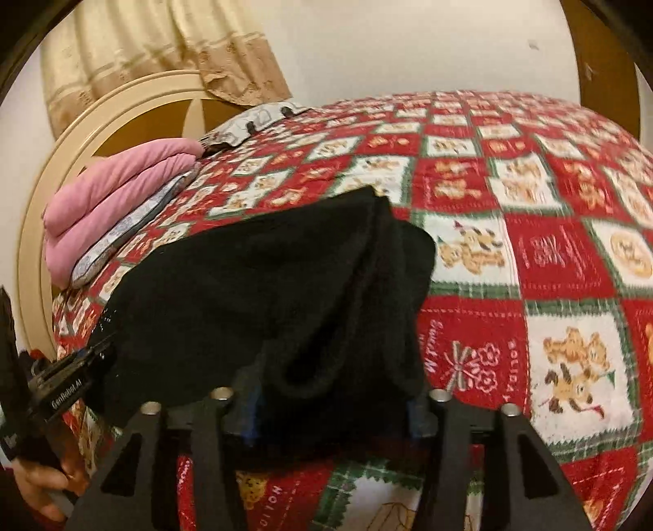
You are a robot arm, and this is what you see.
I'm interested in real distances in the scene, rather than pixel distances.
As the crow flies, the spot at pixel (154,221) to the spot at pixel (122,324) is 0.466 meters.
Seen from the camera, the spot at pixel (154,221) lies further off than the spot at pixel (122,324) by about 0.343 meters.
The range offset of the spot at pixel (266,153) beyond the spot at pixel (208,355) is 0.393 meters.
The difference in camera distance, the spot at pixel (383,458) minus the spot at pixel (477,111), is -0.354 meters.
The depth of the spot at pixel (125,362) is 0.128 meters.
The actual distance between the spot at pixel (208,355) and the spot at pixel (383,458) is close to 0.100 meters.
